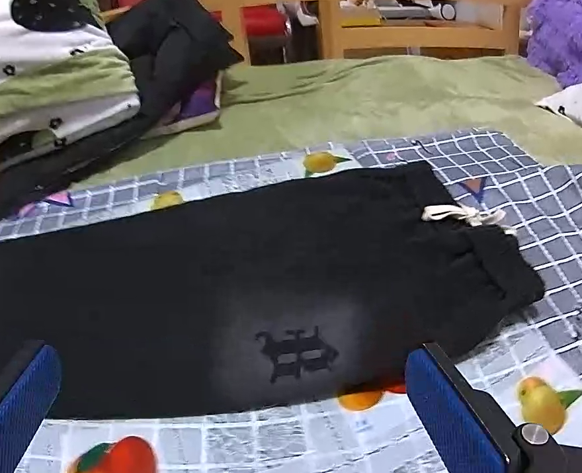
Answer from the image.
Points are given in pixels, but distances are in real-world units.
- how far away is the spot at 461,34 from the spot at 31,406
Reply in plain English.
- Around 138.6cm.
- Tell me which of the spot at 31,406 and the spot at 221,167 sits nearer to the lens. Reply in plain English.
- It's the spot at 31,406.
- Distance of the spot at 428,51 relative to the spot at 285,431? Reply in plain English.
- About 120.0cm.
- How far from the camera would you say the spot at 371,471 is? Reply in plain English.
- The spot at 371,471 sits about 27.7cm away.
- Less than 50cm between the lens and the spot at 461,34? (Y/N)
- N
- what depth is the spot at 428,51 at
Reply in plain English.
- The depth is 114.5cm.
- What's the camera's distance to the spot at 285,431? Reply in plain English.
- I'd say 31.1cm.
- How far into the scene is the spot at 180,67, counting from the camera? Reply in plain English.
- Approximately 74.3cm.
